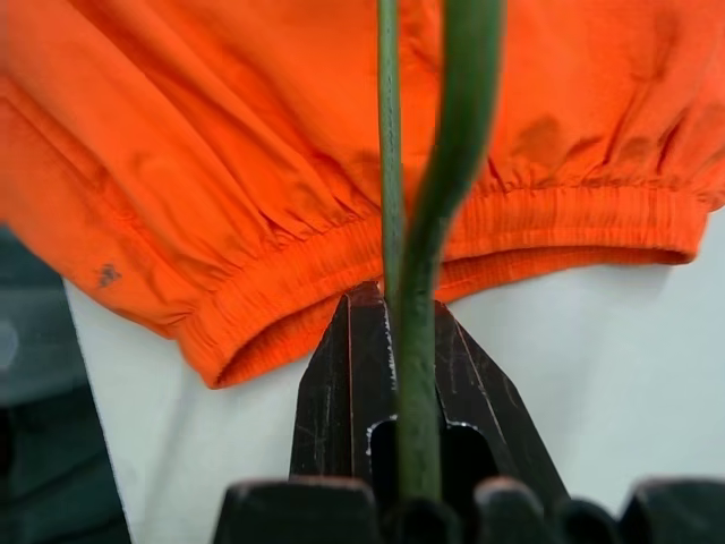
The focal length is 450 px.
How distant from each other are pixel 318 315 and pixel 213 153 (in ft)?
0.23

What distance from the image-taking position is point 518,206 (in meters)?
0.16

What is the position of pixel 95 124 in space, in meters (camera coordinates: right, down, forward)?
(-0.092, -0.052, 0.156)

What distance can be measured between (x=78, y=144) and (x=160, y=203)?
38mm

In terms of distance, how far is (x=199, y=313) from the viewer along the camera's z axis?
159 mm

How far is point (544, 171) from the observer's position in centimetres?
15.8

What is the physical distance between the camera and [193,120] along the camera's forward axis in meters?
0.16

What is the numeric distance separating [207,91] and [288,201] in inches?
1.93

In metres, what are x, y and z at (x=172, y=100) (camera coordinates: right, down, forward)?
(-0.068, -0.063, 0.163)

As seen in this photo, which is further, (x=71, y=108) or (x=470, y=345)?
(x=71, y=108)

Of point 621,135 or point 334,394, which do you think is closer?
point 334,394

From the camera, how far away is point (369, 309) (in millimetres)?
77

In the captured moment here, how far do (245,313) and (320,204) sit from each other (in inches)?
1.82

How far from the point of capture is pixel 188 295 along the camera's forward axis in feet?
0.52

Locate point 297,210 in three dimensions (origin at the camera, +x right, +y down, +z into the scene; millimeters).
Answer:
(-21, -22, 159)

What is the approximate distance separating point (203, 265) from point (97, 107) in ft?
0.22

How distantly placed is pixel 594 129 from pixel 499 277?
0.06m

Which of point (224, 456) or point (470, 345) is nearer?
point (470, 345)

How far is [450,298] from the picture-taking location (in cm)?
17.1

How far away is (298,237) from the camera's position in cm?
15.9

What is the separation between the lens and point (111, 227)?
0.16 meters
